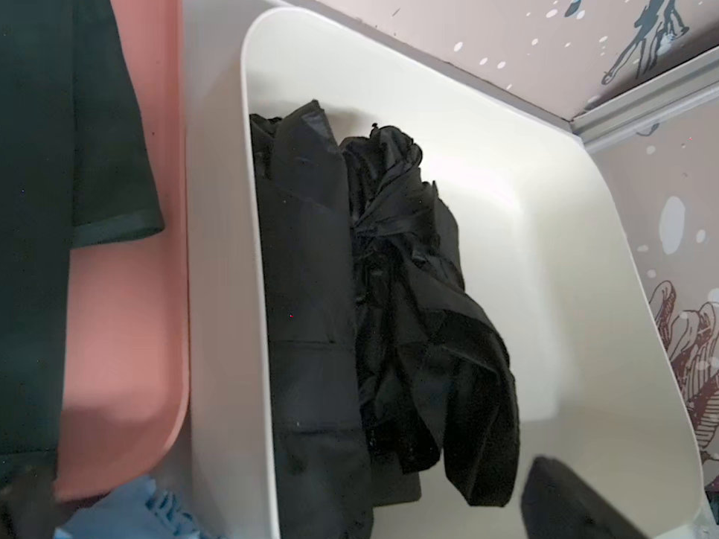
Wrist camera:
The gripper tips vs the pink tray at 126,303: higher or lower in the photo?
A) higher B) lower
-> B)
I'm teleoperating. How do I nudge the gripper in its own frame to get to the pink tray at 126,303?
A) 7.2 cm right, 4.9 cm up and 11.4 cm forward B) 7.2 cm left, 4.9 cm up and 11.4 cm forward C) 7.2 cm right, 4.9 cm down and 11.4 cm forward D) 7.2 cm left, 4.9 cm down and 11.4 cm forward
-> D)
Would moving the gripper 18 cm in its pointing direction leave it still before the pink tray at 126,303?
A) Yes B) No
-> B)
